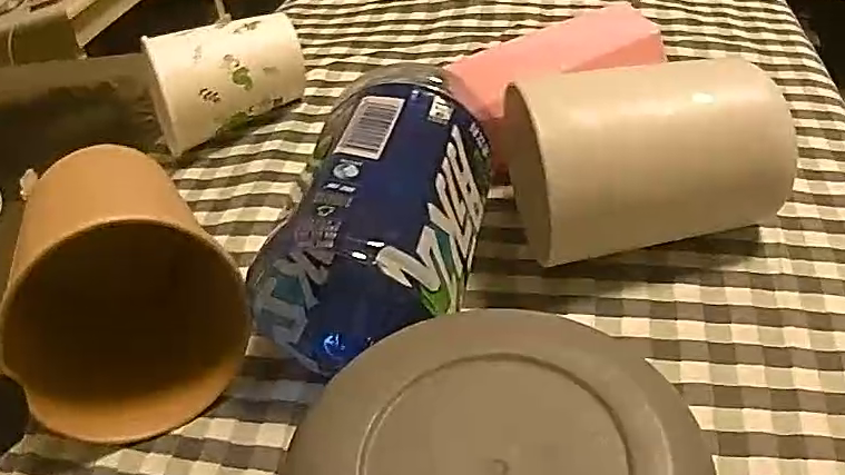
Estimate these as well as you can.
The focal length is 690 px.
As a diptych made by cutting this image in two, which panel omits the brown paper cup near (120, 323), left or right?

right

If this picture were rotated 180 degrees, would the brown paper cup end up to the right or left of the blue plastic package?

right

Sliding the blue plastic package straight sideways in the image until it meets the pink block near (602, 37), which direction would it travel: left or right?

right

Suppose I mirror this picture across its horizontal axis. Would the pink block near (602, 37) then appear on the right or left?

right

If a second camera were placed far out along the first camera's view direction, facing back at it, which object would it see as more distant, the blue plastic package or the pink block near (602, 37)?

the blue plastic package

